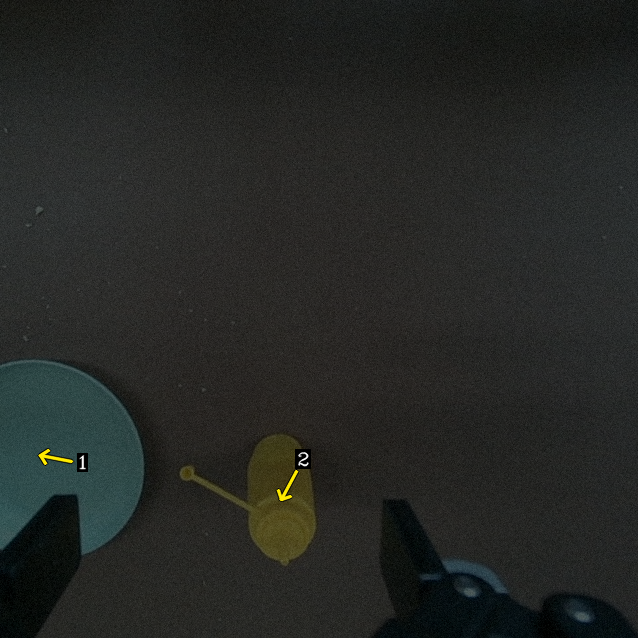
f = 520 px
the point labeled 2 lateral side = Right.
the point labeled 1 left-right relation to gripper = Left.
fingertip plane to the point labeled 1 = 33.3 cm.
